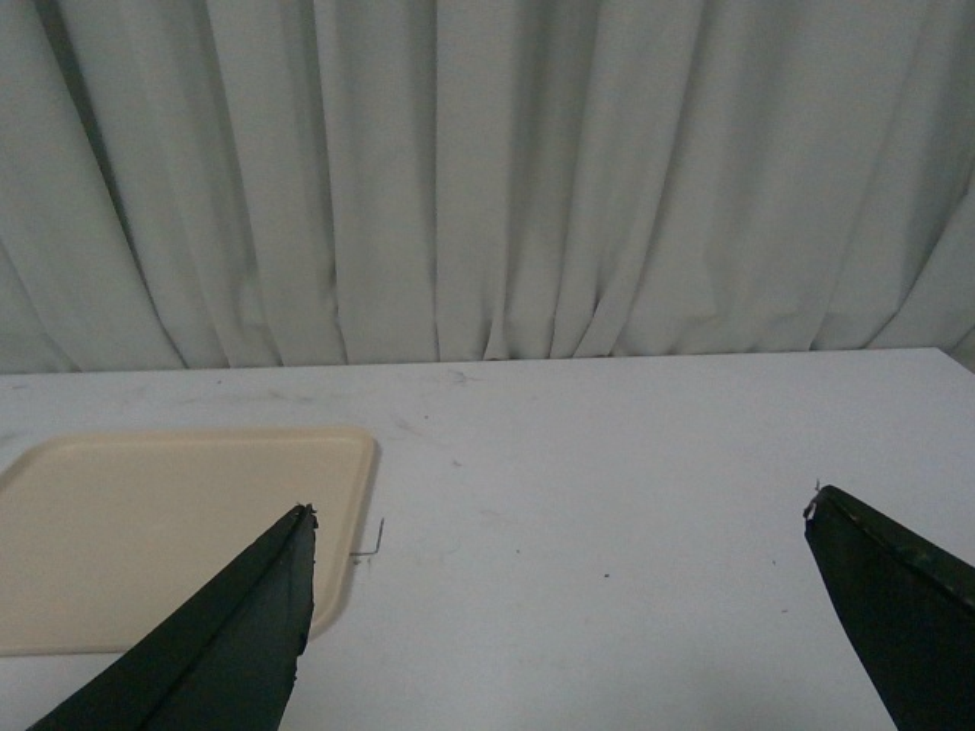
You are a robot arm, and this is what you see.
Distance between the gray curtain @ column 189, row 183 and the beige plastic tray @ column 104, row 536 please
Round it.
Roughly 29 cm.
